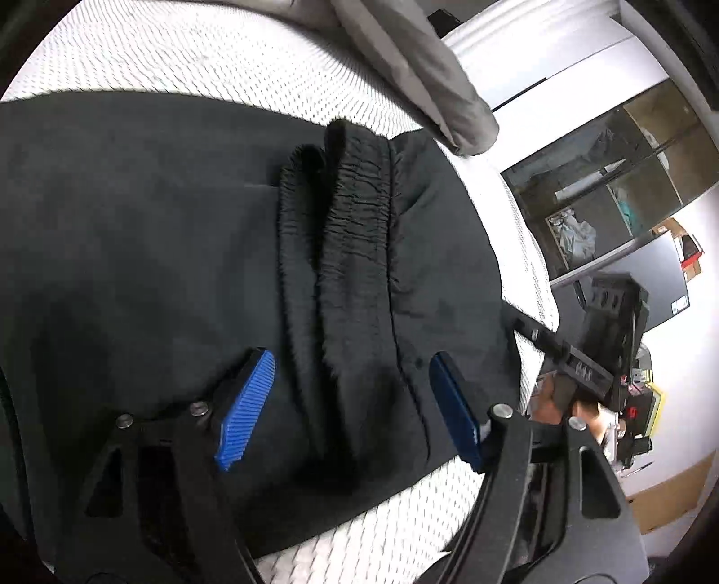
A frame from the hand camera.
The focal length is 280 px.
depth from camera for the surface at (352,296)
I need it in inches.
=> 5.9 inches
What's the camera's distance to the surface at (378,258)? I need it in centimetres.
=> 16.2 centimetres
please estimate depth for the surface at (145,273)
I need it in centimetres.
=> 10.2 centimetres
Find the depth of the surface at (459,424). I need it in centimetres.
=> 8.5 centimetres
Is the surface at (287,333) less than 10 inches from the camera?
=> yes
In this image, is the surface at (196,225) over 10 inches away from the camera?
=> no
